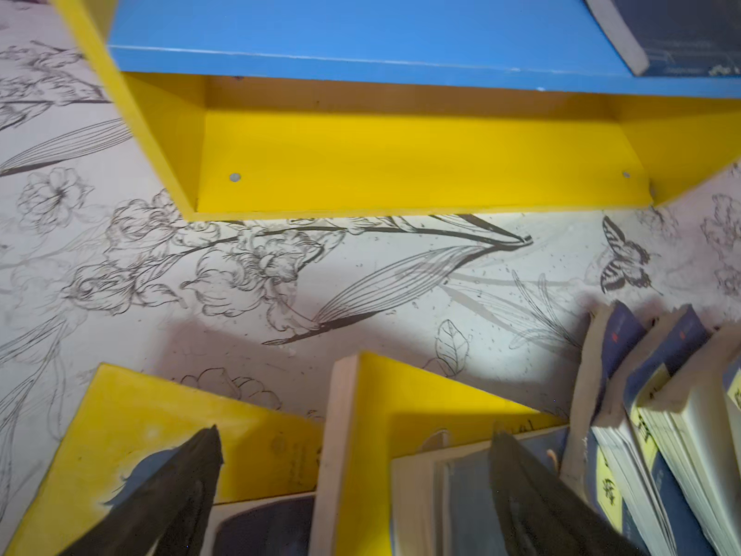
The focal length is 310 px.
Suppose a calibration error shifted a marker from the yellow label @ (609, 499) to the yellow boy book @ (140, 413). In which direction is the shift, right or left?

left

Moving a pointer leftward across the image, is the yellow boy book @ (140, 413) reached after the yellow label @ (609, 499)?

yes

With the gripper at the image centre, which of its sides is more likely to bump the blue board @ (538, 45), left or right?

right

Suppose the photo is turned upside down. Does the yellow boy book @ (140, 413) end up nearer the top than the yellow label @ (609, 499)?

no

